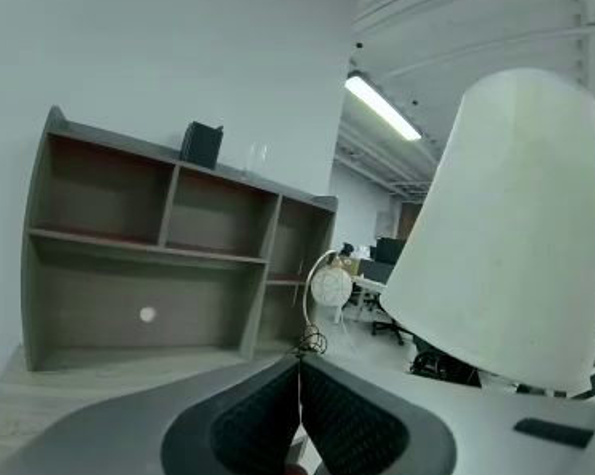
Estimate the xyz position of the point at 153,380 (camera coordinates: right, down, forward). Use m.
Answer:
(-0.339, 0.335, 0.468)

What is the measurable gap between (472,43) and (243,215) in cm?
229.2

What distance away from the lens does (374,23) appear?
1524 mm

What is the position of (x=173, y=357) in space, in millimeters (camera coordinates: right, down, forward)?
(-347, 334, 584)

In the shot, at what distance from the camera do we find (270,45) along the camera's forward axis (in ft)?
2.391

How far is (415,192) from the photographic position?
16.000ft

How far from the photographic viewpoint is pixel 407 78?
2075 millimetres

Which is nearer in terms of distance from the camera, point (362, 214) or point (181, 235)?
point (181, 235)

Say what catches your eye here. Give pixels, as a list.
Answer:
- shade (509, 235)

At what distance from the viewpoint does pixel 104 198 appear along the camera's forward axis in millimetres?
494

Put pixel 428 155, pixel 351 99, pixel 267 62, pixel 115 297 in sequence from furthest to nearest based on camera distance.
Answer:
pixel 428 155 → pixel 351 99 → pixel 267 62 → pixel 115 297

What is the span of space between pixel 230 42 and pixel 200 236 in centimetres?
63.2

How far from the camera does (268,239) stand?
68.8 cm

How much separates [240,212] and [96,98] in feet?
1.675

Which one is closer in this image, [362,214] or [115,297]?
[115,297]

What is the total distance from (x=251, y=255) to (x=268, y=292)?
0.182 metres

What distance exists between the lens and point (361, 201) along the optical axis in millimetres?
4755

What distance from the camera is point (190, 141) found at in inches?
20.83
